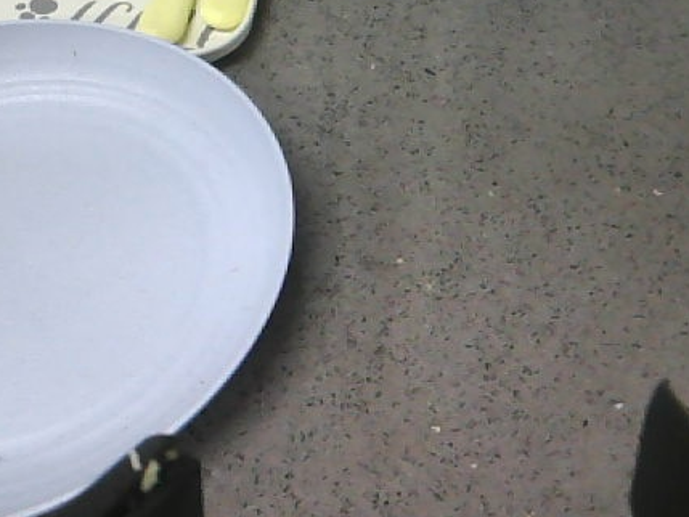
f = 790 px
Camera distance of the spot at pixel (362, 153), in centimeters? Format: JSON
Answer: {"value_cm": 36}
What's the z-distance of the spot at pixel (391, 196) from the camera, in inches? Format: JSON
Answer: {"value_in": 13}
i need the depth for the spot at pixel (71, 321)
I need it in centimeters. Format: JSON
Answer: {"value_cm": 31}
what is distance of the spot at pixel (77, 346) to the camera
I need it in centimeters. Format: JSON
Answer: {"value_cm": 31}
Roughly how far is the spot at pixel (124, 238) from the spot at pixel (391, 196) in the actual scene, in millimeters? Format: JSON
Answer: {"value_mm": 112}
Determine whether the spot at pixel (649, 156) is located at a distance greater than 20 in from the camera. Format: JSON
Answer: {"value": false}
